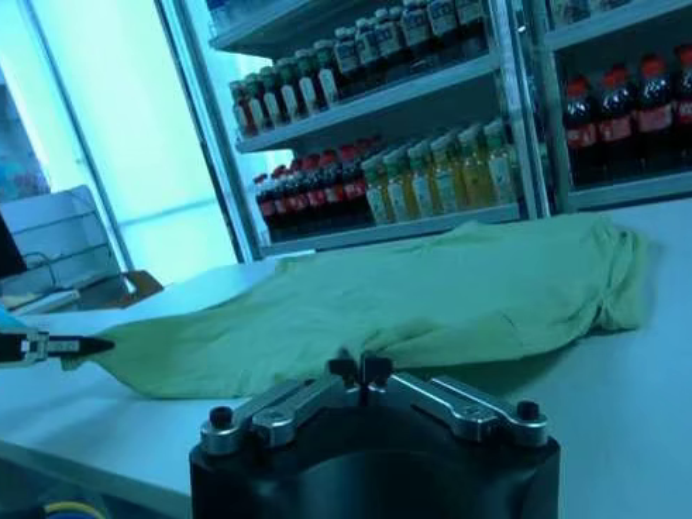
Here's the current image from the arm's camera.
the point at (x=90, y=175) distance to camera:
252.6 centimeters
the point at (x=406, y=59) distance to camera:
99.6 centimeters
farther object (the point at (x=121, y=27) | the point at (x=599, y=401)):
the point at (x=121, y=27)
nearest pick (the point at (x=88, y=405), the point at (x=406, y=145)):
the point at (x=88, y=405)
